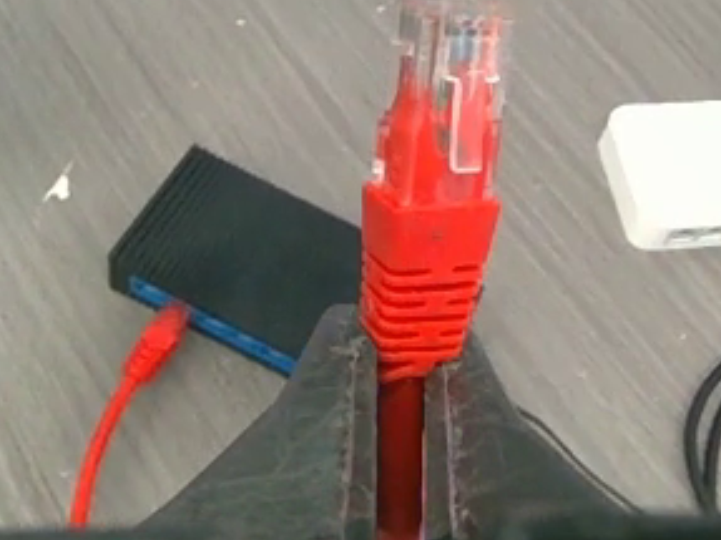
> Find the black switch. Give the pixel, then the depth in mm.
(232, 239), 450 millimetres
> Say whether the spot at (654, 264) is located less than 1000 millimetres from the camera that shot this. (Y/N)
Y
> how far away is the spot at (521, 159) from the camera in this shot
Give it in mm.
Maybe 520 millimetres.
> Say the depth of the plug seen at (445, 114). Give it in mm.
Around 112 millimetres.
